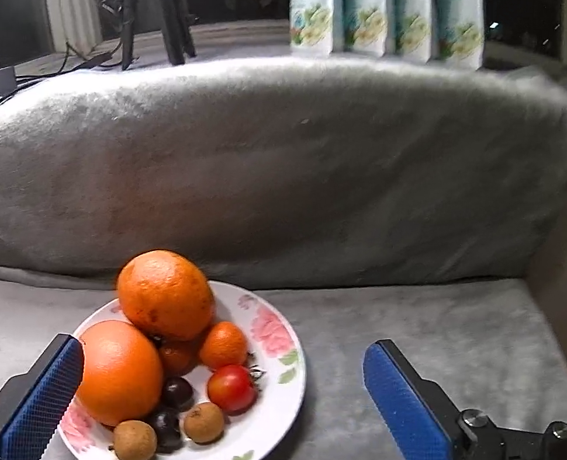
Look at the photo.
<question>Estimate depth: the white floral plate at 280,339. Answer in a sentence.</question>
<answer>From where the picture was taken, the white floral plate at 280,339 is about 24.9 cm away.</answer>
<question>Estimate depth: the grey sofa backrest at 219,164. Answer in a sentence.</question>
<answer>From where the picture was taken, the grey sofa backrest at 219,164 is about 25.7 cm away.</answer>
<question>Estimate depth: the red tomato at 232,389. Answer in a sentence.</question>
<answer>From where the picture was taken, the red tomato at 232,389 is about 21.2 cm away.</answer>
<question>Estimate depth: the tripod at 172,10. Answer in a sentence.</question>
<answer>From where the picture was taken, the tripod at 172,10 is about 29.3 cm away.</answer>
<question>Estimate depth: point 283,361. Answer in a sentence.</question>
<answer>From where the picture was taken, point 283,361 is about 23.6 cm away.</answer>
